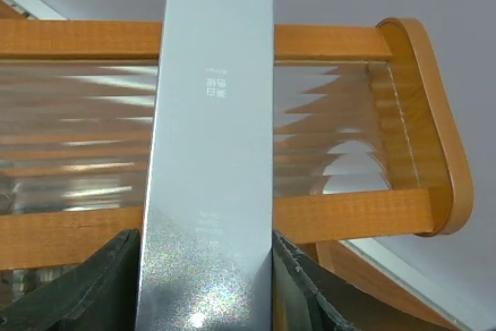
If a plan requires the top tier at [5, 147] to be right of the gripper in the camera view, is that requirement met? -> No.
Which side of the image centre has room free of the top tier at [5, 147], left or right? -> Right.
